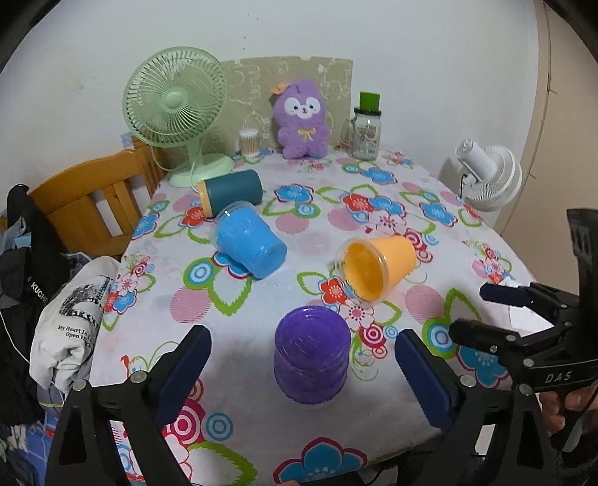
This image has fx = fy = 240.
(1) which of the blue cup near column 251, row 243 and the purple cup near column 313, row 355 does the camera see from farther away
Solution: The blue cup.
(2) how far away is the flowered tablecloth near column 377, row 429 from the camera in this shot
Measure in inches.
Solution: 6.1 inches.
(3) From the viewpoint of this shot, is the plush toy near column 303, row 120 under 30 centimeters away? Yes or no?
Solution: No.
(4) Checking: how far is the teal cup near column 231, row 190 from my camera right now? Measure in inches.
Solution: 15.3 inches.
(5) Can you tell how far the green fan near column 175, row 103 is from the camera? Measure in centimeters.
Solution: 34.5 centimeters.
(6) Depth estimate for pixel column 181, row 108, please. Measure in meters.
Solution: 0.361 meters.
